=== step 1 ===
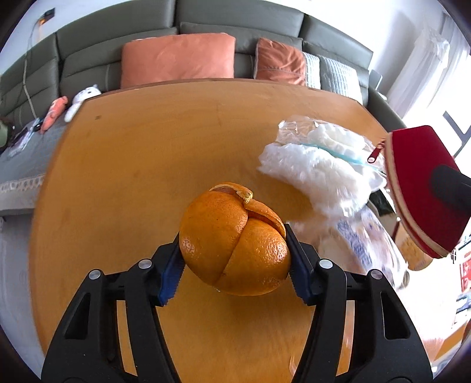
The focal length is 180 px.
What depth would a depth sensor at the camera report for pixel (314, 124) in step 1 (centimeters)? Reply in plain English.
About 21.6 centimetres.
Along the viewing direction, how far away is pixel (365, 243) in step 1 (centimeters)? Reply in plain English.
That's 11.9 centimetres.
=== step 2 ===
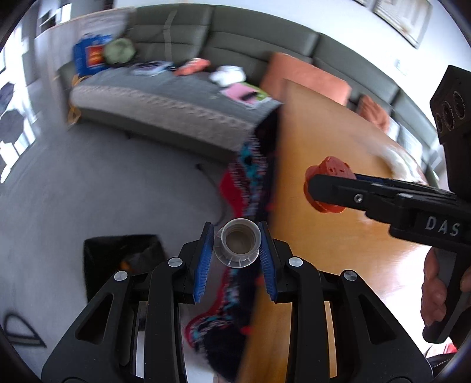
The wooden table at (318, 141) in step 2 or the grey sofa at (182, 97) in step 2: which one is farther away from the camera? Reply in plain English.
The grey sofa.
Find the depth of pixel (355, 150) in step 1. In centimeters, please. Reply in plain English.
20.1 centimetres, roughly.
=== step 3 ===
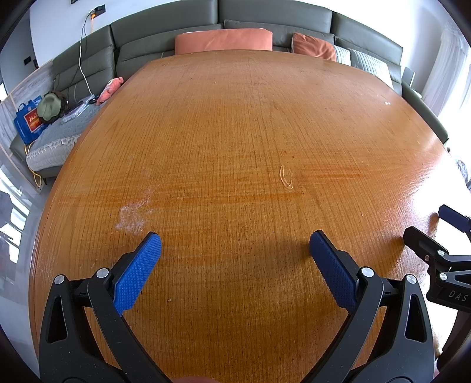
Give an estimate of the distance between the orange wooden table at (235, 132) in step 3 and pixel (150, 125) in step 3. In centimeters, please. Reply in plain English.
The distance is about 10.3 centimetres.
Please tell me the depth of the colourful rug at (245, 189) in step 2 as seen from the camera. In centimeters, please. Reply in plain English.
About 72.0 centimetres.
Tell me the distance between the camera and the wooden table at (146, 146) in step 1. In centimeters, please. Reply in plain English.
Roughly 19.8 centimetres from the viewpoint.
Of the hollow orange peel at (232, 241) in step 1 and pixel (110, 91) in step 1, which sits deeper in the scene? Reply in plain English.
pixel (110, 91) in step 1
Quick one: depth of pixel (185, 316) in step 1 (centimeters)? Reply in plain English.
The camera is 11.2 centimetres from pixel (185, 316) in step 1.
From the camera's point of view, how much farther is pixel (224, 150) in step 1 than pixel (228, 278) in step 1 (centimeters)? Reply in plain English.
Roughly 13.3 centimetres.
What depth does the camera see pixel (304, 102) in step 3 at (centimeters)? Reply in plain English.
Roughly 22.4 centimetres from the viewpoint.
